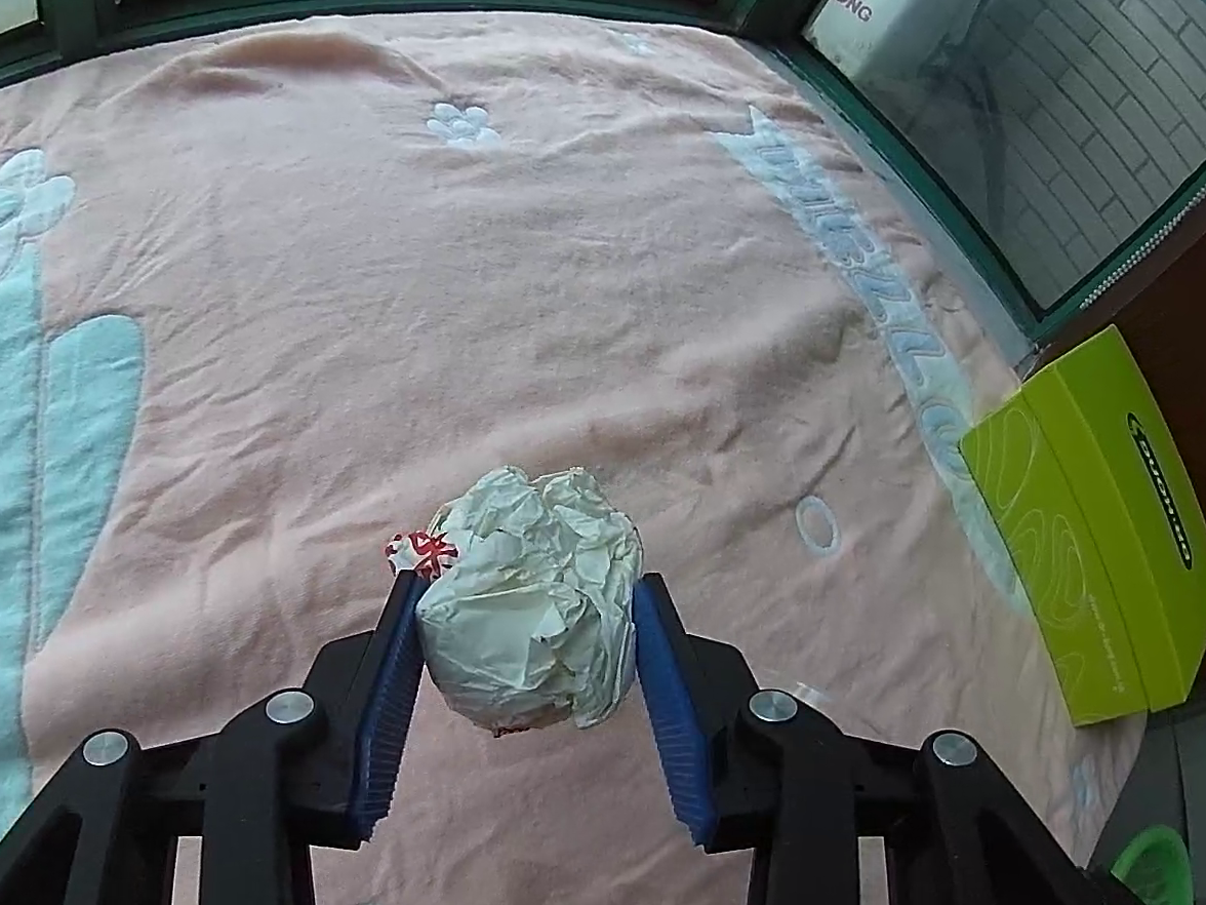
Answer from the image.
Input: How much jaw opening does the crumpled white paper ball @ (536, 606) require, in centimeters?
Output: 3.8 cm
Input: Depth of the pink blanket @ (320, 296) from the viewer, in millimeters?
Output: 238 mm
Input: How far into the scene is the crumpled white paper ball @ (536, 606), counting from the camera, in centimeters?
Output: 10.8 cm
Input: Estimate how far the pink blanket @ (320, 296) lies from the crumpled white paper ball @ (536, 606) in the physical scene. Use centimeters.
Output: 17.6 cm
